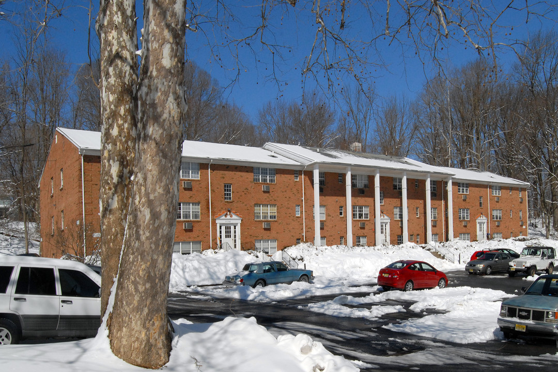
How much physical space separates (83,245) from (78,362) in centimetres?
1942

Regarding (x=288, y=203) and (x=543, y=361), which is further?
(x=288, y=203)

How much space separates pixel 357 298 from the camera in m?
17.9

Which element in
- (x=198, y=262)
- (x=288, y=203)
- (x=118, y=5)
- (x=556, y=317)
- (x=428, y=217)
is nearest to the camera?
(x=118, y=5)

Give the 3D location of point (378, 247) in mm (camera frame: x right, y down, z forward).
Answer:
(8412, 5195, 39094)

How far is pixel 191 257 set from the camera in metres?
28.5

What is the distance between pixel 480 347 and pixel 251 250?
24.6 m

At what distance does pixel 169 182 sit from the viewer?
19.8 ft

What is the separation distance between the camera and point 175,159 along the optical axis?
241 inches

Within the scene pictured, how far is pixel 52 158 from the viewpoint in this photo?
3675 cm

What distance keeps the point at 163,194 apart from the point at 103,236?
1676 mm

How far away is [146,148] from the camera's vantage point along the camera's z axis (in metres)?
6.00

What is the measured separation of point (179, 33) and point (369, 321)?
1060cm

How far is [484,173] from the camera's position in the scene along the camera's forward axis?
198 feet

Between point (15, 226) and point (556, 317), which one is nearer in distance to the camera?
point (556, 317)

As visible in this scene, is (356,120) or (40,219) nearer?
(40,219)

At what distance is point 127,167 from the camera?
7.16 meters

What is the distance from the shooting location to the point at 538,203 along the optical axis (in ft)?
228

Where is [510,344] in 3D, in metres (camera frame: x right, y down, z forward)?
(5.56, 3.82, 11.16)

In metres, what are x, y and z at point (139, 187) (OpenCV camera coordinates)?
(-1.79, 0.02, 5.99)

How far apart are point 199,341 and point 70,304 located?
3.72 metres

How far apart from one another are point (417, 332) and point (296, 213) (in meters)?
26.2

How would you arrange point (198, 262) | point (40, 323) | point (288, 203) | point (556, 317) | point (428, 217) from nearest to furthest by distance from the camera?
point (40, 323)
point (556, 317)
point (198, 262)
point (288, 203)
point (428, 217)
